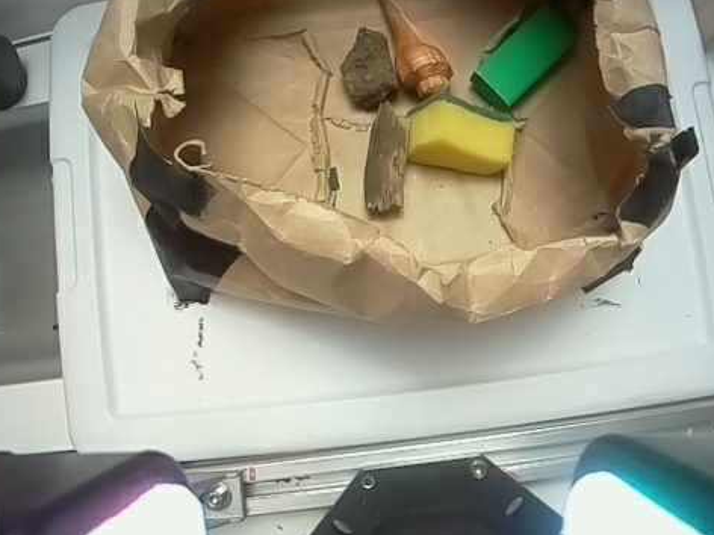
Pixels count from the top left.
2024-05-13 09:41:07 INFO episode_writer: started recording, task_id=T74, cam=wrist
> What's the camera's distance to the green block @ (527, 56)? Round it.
29cm
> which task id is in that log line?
Task ID T74
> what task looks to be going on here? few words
Probably picking objects from a paper bin
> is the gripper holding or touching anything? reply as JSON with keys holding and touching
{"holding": null, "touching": null}
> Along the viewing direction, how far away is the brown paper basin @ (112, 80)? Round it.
21cm
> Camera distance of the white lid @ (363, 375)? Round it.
28cm
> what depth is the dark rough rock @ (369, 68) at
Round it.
30cm
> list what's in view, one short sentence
A brown paper bin with black tape holds a rock, a spiral shell-like object, a green block, a sponge and a piece of wood, all on a white plastic surface.
